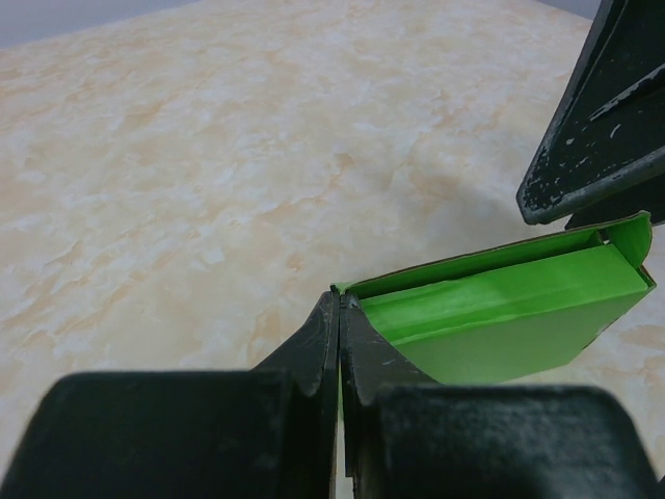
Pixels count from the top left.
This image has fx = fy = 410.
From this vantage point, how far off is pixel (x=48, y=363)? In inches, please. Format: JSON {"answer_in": 8.9}
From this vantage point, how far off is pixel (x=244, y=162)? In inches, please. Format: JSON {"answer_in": 13.3}
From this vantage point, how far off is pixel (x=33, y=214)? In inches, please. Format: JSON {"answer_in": 11.9}
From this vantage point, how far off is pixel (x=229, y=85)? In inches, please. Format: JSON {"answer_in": 16.6}
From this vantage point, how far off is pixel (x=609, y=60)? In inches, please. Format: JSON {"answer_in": 4.9}
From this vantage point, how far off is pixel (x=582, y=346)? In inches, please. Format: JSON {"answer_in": 7.6}
